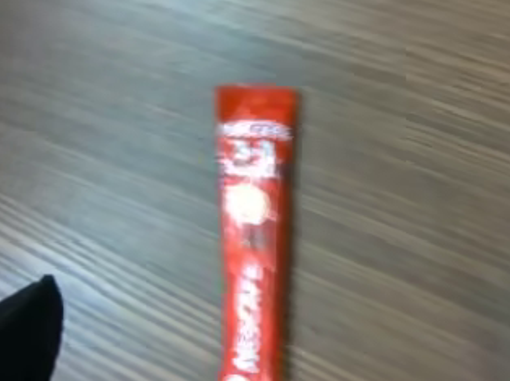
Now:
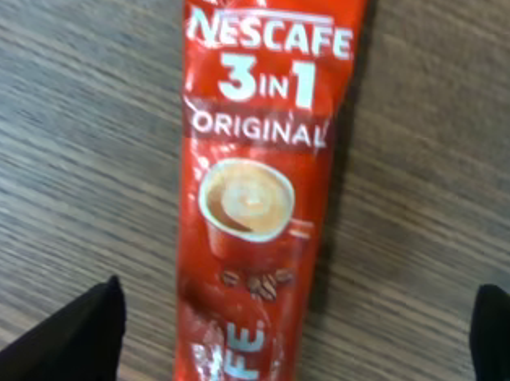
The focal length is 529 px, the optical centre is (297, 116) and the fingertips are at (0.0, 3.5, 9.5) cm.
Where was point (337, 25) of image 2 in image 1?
[280, 124]
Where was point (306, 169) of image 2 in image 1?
[274, 188]
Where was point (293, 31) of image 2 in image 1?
[263, 129]
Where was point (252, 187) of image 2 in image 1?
[250, 197]
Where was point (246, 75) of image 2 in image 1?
[244, 148]
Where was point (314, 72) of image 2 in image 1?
[273, 145]
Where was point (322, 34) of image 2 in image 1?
[275, 129]
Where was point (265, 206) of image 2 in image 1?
[257, 206]
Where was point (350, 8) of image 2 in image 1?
[284, 117]
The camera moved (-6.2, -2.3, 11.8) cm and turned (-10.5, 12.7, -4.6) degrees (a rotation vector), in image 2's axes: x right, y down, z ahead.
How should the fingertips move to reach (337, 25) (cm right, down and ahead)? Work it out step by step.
Same point in image 1: (280, 124)
Lens distortion: small
Without the rotation = (280, 124) rotated by (10.5, -12.7, 4.6) degrees = (162, 18)
Shift in x = 162 - 337 = -175 px
Pixels from centre = 162 - 297 = -135 px
Depth = (focal length * move right - pixels from centre * move ahead) / shift = (529 * (-6.2) - (-135) * 11.8) / (-175) = (-3279.8 - (-1593)) / (-175) = -1686.8 / (-175) = 9.6 cm
Right of the camera = (x - centre x) * depth / focal length = (337 - 297) * 9.6 / 529 = 0.7 cm
Down from the camera = (y - centre y) * depth / focal length = (25 - 116) * 9.6 / 529 = -1.7 cm
From the fingertips = (right, down, depth) - fingertips = (0.7, -1.7, 9.6) - (0.0, 3.5, 9.5) = (0.7, -5.2, 0.1) cm
Would closing now pinch that exact spot? no
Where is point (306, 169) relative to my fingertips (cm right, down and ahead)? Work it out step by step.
Same point in image 1: (274, 188)
Lens distortion: small
Without the rotation = (274, 188) rotated by (10.5, -12.7, 4.6) degrees = (152, 84)
Shift in x = 152 - 306 = -154 px
Pixels from centre = 152 - 297 = -145 px
Depth = (focal length * move right - pixels from centre * move ahead) / shift = (529 * (-6.2) - (-145) * 11.8) / (-154) = (-3279.8 - (-1711)) / (-154) = -1568.8 / (-154) = 10.2 cm
Right of the camera = (x - centre x) * depth / focal length = (306 - 297) * 10.2 / 529 = 0.2 cm
Down from the camera = (y - centre y) * depth / focal length = (169 - 116) * 10.2 / 529 = 1.0 cm
From the fingertips = (right, down, depth) - fingertips = (0.2, 1.0, 10.2) - (0.0, 3.5, 9.5) = (0.2, -2.5, 0.7) cm
Would closing now pinch that exact spot? no
